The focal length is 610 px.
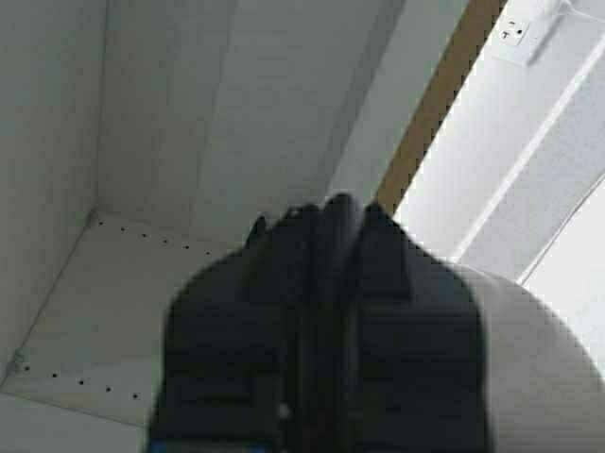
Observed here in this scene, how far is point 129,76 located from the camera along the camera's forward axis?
2.416 feet

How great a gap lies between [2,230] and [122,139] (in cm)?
27.3

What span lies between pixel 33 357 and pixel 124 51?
0.381 metres

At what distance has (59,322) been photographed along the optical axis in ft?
2.499

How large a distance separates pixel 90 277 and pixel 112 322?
74 millimetres

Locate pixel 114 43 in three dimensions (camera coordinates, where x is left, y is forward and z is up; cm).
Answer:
(25.1, 70.7, 19.9)

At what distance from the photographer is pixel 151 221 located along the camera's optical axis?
911 mm

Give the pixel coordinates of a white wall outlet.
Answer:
[518, 27]

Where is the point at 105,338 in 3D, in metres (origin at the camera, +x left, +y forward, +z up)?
(0.287, 0.776, -0.162)

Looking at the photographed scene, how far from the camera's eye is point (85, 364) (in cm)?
74.4

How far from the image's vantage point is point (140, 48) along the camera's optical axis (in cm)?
70.5

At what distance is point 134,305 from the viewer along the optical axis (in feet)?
2.686

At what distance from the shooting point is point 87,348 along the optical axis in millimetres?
756

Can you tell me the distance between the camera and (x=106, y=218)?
0.893 m
